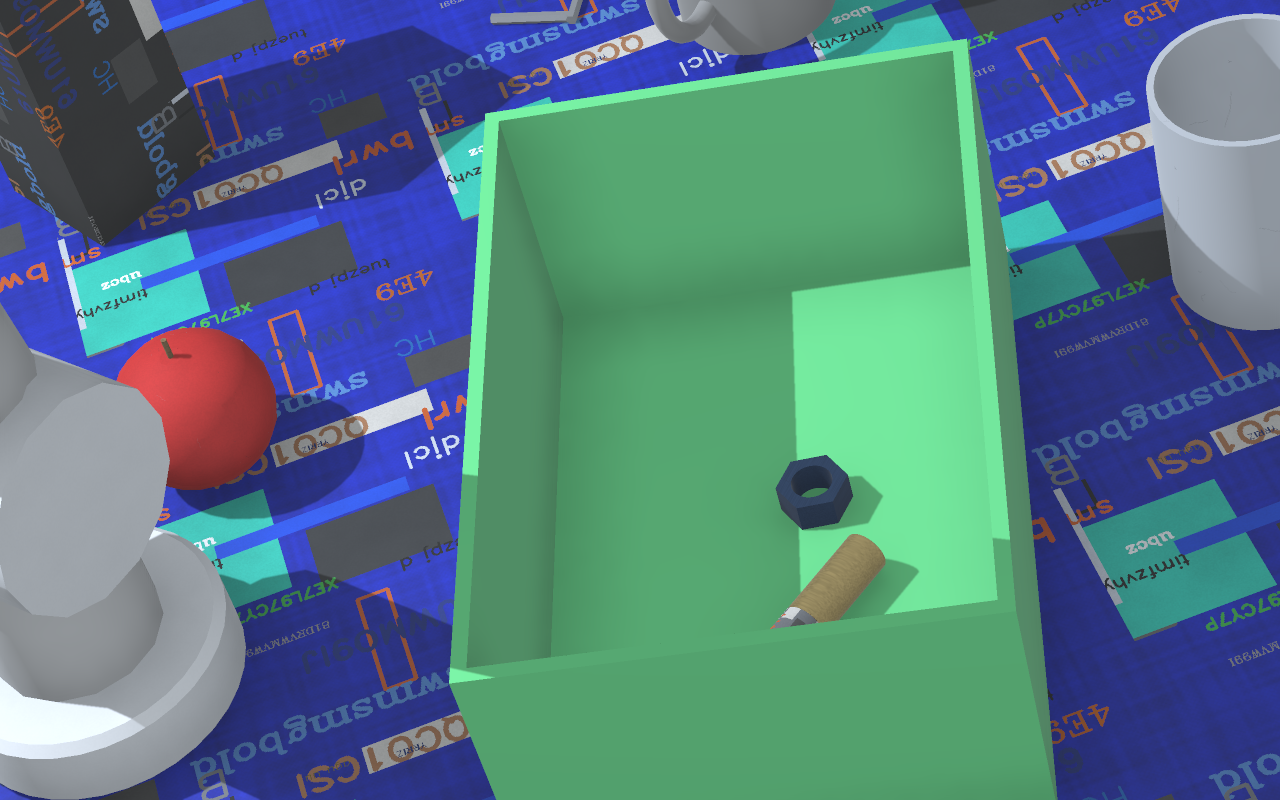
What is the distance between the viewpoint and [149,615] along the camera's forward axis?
4.388 ft

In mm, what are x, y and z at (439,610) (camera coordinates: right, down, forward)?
(-82, 86, 1369)

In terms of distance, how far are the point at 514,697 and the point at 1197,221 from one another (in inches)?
14.09

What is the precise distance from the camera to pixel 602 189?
141.0 cm

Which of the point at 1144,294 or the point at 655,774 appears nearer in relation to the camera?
the point at 655,774

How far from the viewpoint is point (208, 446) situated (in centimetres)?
140.4

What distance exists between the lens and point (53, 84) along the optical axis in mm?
1505

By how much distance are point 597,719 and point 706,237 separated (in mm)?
300

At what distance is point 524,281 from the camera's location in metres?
1.390

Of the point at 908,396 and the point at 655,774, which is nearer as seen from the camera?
the point at 655,774

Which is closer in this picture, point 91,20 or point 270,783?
point 270,783

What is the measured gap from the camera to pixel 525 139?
4.561 ft

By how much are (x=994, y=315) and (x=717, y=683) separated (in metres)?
0.193

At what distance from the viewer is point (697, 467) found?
1388mm

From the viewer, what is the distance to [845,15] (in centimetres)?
156.8

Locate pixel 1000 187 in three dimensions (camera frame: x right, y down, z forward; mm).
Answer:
(157, -93, 1468)

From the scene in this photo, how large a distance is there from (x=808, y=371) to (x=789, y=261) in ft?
0.180

